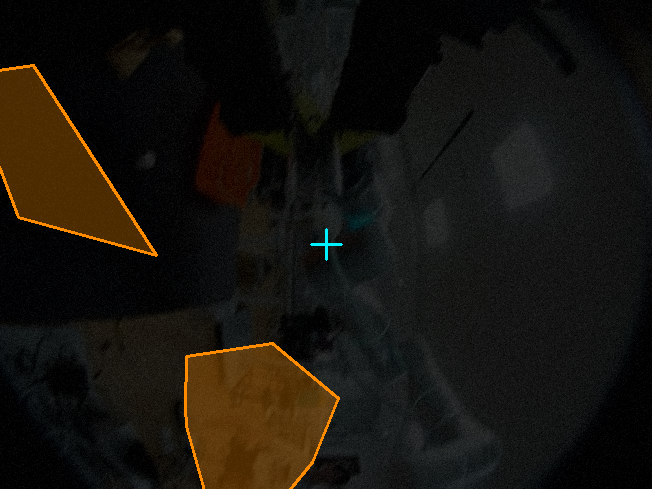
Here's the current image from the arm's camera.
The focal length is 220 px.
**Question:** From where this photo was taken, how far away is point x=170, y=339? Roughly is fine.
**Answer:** around 1.09 m

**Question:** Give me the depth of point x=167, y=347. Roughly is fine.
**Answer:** around 1.04 m

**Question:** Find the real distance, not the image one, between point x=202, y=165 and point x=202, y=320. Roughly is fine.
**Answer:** around 1.59 m

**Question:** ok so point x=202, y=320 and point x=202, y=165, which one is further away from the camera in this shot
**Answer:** point x=202, y=320

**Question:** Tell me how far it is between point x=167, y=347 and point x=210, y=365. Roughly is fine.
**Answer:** around 0.63 m

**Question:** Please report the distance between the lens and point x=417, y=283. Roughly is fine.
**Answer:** around 3.36 m

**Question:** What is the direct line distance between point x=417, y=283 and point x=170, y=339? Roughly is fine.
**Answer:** around 3.55 m

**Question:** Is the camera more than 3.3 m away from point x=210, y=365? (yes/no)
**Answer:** no

